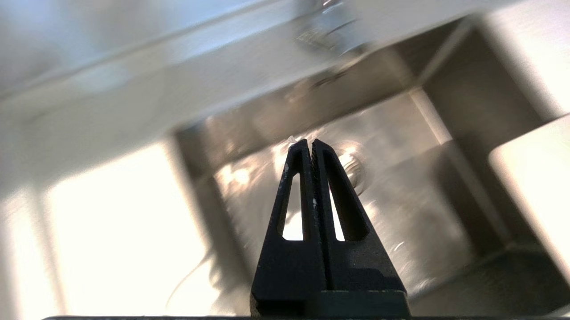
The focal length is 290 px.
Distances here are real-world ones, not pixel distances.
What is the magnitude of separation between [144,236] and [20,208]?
0.492ft

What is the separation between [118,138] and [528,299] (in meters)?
0.60

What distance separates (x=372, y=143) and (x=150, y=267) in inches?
19.04

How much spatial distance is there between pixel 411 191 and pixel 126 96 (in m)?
0.55

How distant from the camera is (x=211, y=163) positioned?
1.860 feet

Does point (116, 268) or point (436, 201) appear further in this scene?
point (436, 201)

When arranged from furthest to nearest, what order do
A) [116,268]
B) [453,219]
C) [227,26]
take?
1. [453,219]
2. [227,26]
3. [116,268]

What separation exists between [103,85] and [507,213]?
715mm

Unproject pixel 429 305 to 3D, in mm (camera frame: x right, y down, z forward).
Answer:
(249, 245, 500)

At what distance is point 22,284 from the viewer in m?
0.31

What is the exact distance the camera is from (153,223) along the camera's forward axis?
1.174ft

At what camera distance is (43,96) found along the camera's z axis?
1.287 ft

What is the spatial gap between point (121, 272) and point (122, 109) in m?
0.21

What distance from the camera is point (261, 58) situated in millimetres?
428

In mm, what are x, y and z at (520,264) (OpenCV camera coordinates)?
(389, 166, 478)

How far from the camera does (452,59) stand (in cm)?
54.1

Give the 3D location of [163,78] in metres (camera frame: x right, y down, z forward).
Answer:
(-0.174, -0.122, 0.409)

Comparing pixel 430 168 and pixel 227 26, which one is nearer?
pixel 227 26

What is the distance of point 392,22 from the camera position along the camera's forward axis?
1.519 ft

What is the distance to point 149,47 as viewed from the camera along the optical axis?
0.41m

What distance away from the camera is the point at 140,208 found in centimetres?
36.1

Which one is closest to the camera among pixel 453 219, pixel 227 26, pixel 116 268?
pixel 116 268

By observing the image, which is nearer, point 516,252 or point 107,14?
point 107,14
